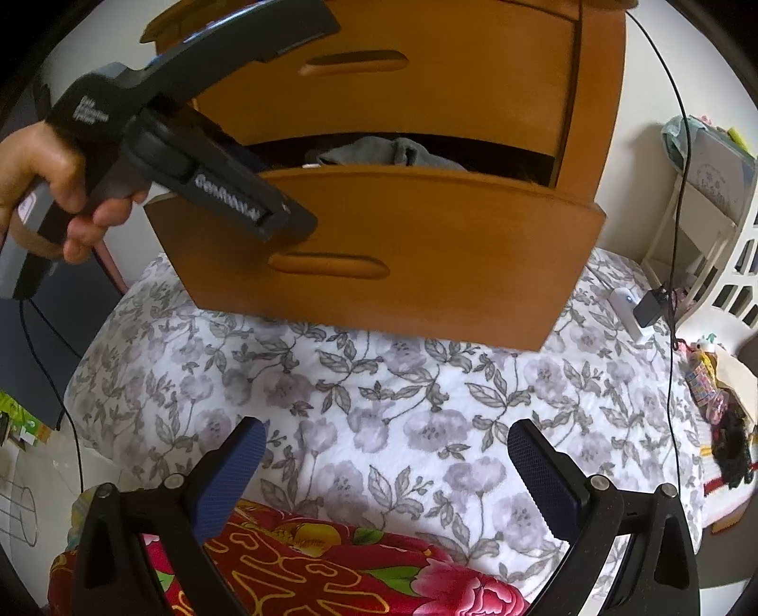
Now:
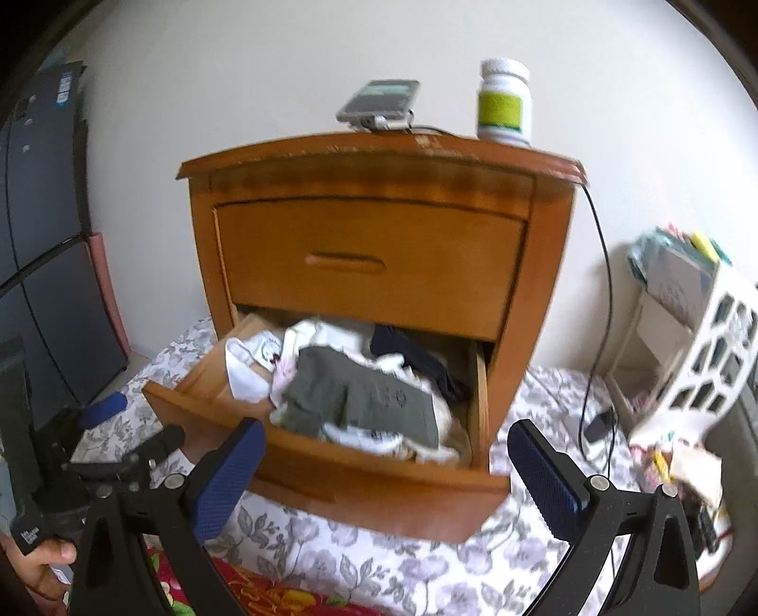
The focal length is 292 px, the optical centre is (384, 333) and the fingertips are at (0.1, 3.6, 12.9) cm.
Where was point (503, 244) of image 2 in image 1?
[553, 39]
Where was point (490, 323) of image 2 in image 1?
[547, 131]
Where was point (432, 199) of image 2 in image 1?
out of view
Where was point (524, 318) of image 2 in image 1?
[587, 130]
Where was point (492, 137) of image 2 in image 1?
out of view
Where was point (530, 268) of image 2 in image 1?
[588, 72]
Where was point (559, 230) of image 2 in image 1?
[617, 37]
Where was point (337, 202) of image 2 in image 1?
[340, 1]
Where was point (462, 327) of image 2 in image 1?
[512, 134]
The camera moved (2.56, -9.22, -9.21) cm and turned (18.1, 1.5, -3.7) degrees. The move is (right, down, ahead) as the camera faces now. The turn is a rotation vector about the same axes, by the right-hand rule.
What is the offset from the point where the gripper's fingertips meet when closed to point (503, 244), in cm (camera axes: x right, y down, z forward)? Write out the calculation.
In image 1: (553, 39)
Lens distortion: too large to triangulate
Depth by eye ≈ 27.3 cm
Right of the camera ≈ 12.2 cm
Down from the camera ≈ -9.1 cm
From the fingertips = (right, down, depth) - fingertips = (12.2, -9.1, 27.3) - (0.1, 3.6, 12.9) = (12.1, -12.7, 14.4) cm
Between the fingers? no
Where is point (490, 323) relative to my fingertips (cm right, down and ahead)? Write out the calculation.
In image 1: (547, 131)
Lens distortion: too large to triangulate
Depth by eye ≈ 32.5 cm
Right of the camera ≈ 12.4 cm
Down from the camera ≈ -1.2 cm
From the fingertips = (right, down, depth) - fingertips = (12.4, -1.2, 32.5) - (0.1, 3.6, 12.9) = (12.3, -4.8, 19.6) cm
Between the fingers? no
